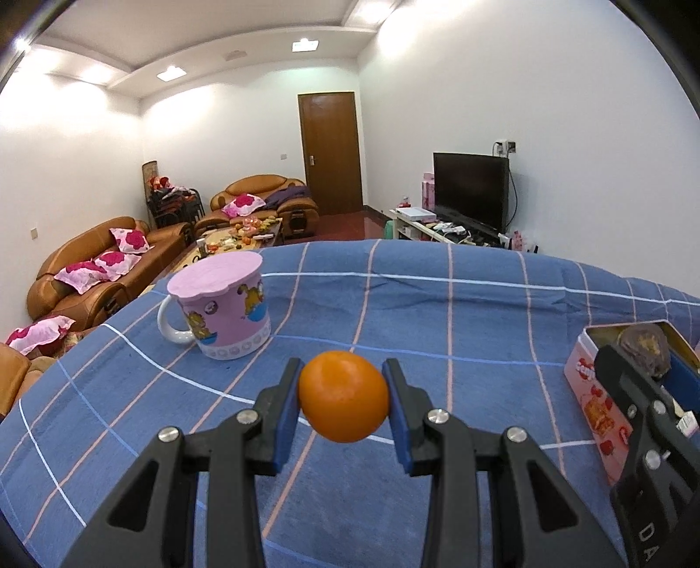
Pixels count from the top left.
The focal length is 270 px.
[request] How far is the point at (162, 353) from me, looking through this camera?
1. 133 mm
2. 249 mm
[reply] 2.
[request] Between the point at (236, 153) and the point at (319, 331), which is further from where the shot was taken?
1. the point at (319, 331)
2. the point at (236, 153)
[reply] 2.
[request] Am I right that the point at (249, 226) is closer to the camera than the point at (222, 361), or not?
1. Yes
2. No
[reply] 2.
[request] How far does the camera sit from the point at (306, 400)?
1. 39 mm
2. 62 mm
3. 97 mm
4. 153 mm
[reply] 3.
